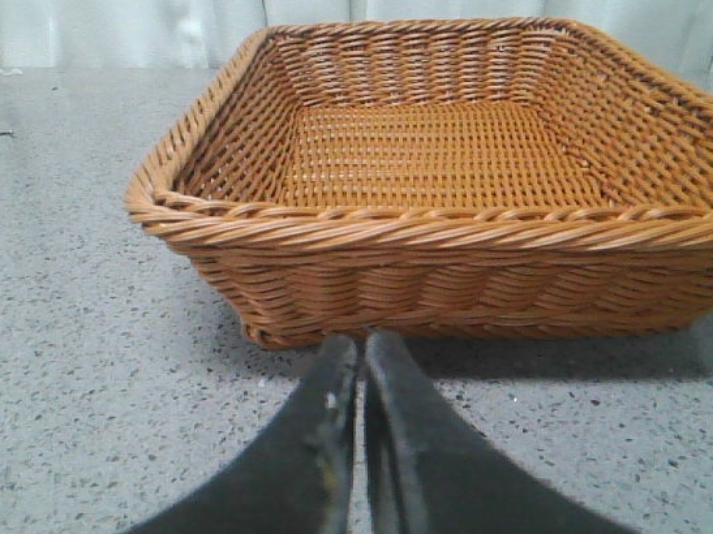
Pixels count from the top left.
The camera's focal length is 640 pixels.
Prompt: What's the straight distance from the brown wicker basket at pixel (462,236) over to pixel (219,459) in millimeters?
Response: The estimated distance from pixel (219,459) to the brown wicker basket at pixel (462,236) is 101 mm.

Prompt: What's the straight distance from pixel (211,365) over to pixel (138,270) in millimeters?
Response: The estimated distance from pixel (138,270) to pixel (211,365) is 82 mm.

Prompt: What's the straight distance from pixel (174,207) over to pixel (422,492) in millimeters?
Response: The estimated distance from pixel (422,492) to pixel (174,207) is 150 mm.

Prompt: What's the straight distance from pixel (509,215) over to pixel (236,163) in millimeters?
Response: The estimated distance from pixel (236,163) to pixel (509,215) is 152 mm.

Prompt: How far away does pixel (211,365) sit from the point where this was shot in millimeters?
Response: Judging by eye, pixel (211,365) is 241 mm from the camera.

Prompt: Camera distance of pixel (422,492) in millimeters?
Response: Seen from the camera, pixel (422,492) lies at a depth of 64 mm.

